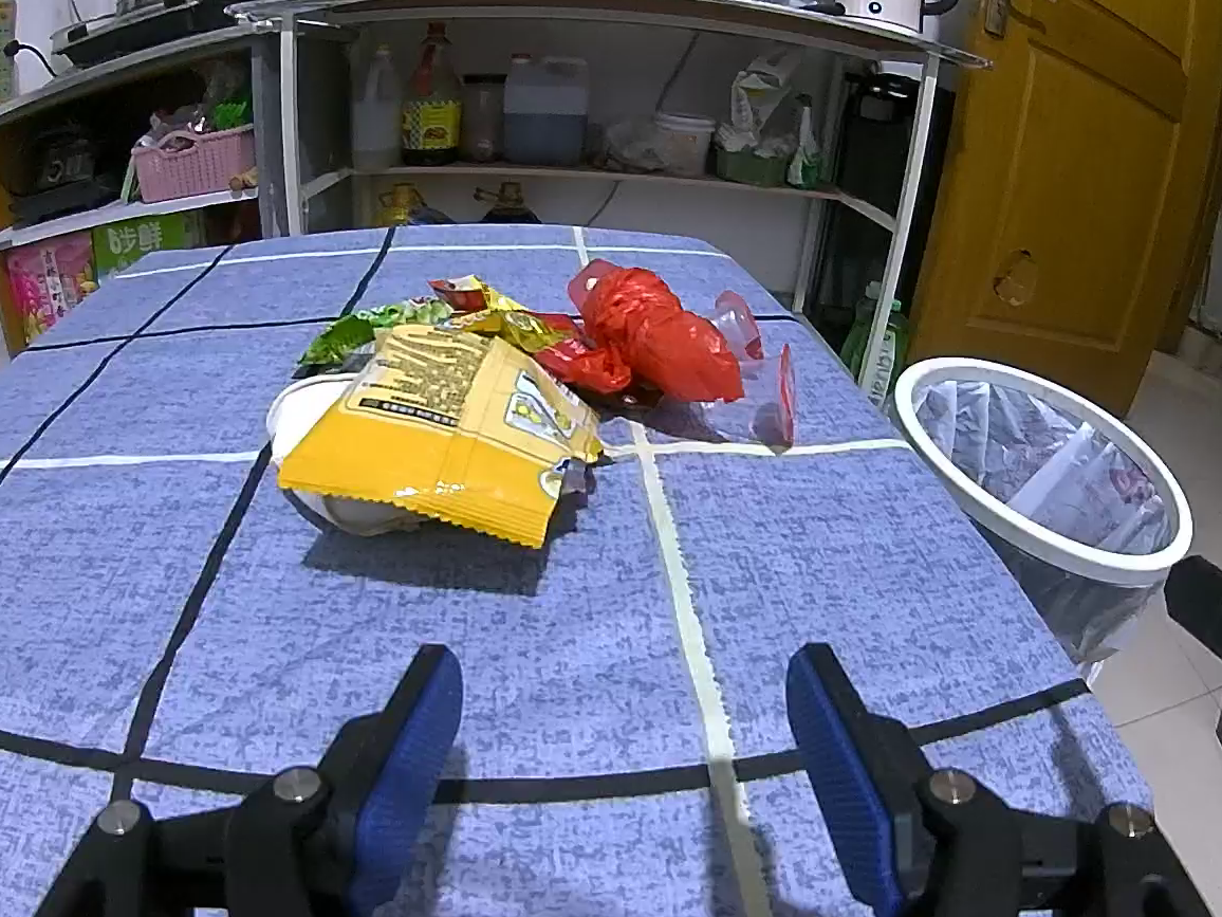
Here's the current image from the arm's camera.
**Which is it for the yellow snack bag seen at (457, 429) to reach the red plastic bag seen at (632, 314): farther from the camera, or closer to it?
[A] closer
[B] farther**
[B]

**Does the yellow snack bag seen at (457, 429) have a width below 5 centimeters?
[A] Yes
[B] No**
[B]

